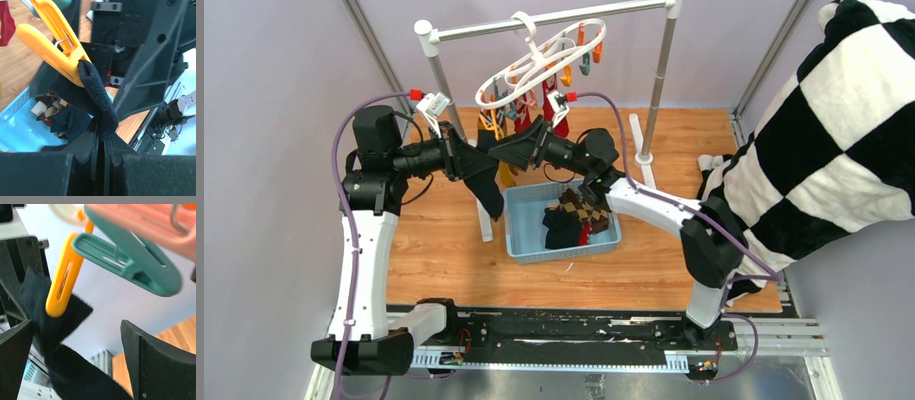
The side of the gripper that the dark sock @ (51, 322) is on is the left.
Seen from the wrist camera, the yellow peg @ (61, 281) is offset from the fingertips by 8 millimeters to the left.
